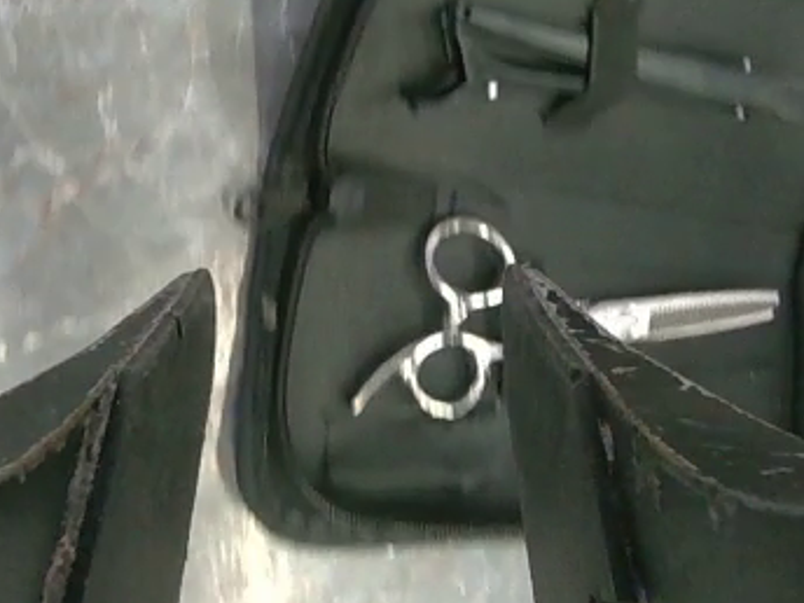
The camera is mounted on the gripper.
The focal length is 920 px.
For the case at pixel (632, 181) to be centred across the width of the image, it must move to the left.
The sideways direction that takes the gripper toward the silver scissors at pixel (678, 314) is right.
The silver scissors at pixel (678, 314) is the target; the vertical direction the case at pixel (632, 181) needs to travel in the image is down.
